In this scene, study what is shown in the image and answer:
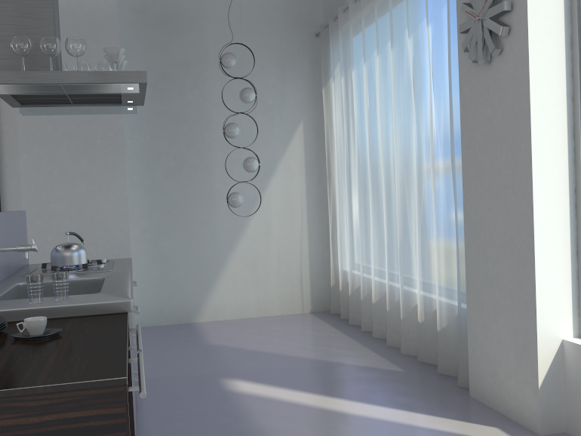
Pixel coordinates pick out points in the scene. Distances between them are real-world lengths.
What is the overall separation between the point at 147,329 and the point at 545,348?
14.6ft

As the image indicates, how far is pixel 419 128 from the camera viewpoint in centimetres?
492

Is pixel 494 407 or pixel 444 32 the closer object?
pixel 494 407

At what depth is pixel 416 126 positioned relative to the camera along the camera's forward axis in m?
4.93

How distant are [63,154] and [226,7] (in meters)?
2.46

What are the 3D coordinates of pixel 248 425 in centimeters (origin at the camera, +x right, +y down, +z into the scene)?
(-24, 120, 386)

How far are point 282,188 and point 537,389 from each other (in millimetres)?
4269

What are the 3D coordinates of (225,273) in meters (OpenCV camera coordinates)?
(-0.71, 0.60, 7.24)

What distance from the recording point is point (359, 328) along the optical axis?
21.3 ft

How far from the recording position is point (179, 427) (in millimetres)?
3887

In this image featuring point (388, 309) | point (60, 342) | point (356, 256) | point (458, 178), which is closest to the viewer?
point (60, 342)

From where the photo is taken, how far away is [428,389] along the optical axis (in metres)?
4.42

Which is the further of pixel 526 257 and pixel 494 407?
pixel 494 407

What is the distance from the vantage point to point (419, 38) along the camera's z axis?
4889 millimetres

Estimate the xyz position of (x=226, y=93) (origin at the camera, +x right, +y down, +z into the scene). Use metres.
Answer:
(-0.69, -1.34, 7.20)

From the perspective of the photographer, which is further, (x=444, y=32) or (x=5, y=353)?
(x=444, y=32)

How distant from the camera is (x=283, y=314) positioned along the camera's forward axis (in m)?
7.40

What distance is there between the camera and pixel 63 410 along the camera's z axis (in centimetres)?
176

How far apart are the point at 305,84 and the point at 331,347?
10.1 feet

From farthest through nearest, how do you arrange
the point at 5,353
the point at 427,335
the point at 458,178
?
the point at 427,335, the point at 458,178, the point at 5,353

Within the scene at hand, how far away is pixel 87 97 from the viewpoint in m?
4.49

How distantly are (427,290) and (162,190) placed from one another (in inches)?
129

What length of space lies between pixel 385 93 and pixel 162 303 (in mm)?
3281
